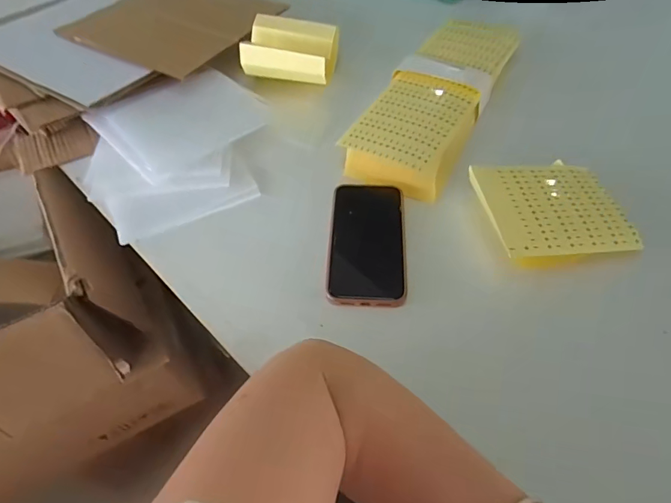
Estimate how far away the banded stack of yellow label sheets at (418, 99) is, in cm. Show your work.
Edge pixels: (467, 21), (380, 184)
Physical size ≈ 24.3 cm
Size in the image = √((467 - 380)² + (184 - 21)²) = 185 px
Focal length ≈ 430 px
Depth = focal length × physical size / size in the image = 430 × 24.3 / 185 = 56.5 cm
